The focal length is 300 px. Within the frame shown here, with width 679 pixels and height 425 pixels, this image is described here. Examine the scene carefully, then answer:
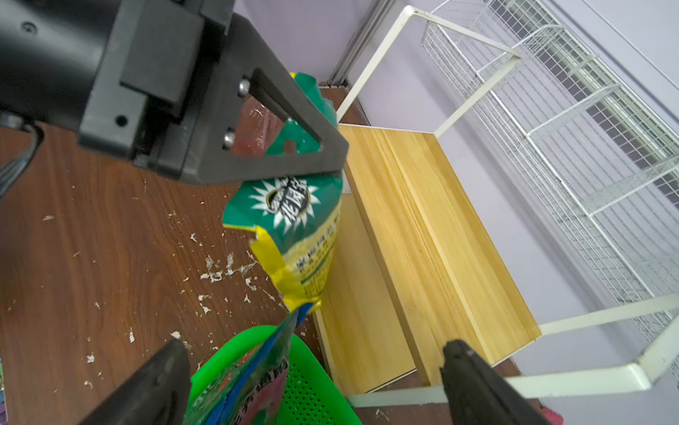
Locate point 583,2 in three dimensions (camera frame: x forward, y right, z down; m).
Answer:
(0.454, 0.358, -0.289)

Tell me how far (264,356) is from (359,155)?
0.24 metres

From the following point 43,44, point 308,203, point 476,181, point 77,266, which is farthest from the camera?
point 476,181

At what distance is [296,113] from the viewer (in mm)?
135

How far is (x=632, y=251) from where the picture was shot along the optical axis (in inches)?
19.65

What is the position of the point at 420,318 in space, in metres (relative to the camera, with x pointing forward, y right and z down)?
(0.311, 0.078, 0.096)

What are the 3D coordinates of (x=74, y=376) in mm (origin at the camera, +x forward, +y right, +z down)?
(305, -280, 161)

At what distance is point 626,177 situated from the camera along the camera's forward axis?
479mm

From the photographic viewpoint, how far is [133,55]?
0.257 feet

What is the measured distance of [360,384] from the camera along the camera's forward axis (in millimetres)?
428

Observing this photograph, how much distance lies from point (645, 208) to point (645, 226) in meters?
0.03

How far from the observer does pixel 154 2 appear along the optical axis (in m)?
0.08

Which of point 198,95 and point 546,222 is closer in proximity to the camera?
point 198,95

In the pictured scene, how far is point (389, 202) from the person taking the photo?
364 millimetres

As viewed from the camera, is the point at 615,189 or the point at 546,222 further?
the point at 546,222

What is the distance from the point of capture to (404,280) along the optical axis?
321 millimetres

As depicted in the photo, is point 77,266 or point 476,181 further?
point 476,181

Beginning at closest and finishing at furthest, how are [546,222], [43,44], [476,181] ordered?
[43,44] → [546,222] → [476,181]

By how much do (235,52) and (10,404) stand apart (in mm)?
396

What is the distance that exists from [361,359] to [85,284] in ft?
1.21

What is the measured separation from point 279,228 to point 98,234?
366mm

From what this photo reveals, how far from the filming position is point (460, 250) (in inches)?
15.44

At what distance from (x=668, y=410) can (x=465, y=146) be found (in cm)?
48.2
